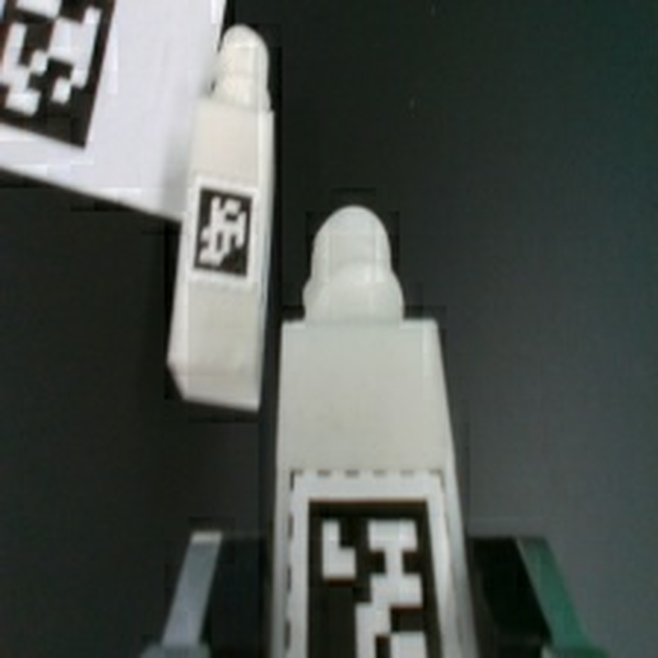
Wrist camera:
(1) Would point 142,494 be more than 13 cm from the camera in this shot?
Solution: yes
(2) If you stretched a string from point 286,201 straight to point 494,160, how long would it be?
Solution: around 10.3 cm
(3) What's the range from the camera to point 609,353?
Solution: around 21.4 cm
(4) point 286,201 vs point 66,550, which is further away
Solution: point 286,201
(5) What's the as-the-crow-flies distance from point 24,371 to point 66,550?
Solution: around 4.4 cm
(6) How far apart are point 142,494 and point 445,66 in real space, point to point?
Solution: around 18.0 cm
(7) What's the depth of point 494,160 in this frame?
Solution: around 22.8 cm
